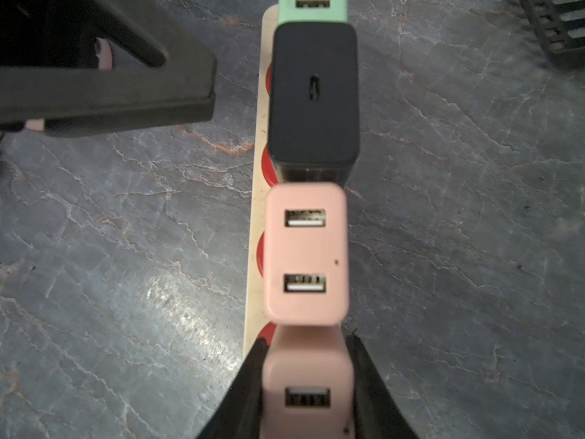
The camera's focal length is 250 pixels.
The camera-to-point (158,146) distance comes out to 20.2 centimeters.
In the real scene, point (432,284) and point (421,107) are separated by 12.6 centimeters, point to point.
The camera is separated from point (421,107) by 18.8 centimeters.
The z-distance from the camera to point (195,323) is 17.8 centimeters.
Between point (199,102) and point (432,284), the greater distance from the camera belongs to point (432,284).
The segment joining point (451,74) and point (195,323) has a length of 26.4 centimeters.
